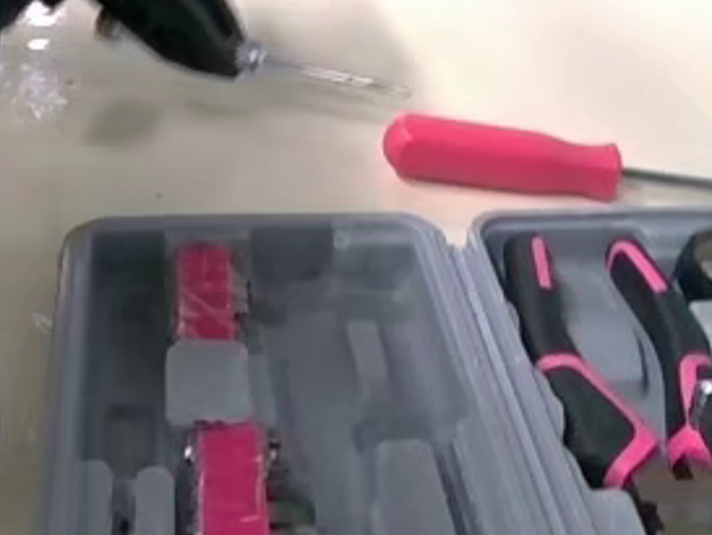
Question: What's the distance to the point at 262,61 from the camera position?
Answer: It's about 44.1cm away.

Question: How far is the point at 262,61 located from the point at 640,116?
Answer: Roughly 15.7cm.

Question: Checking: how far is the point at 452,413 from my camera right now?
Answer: Around 27.4cm.

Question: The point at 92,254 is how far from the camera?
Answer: 30.2cm or so.

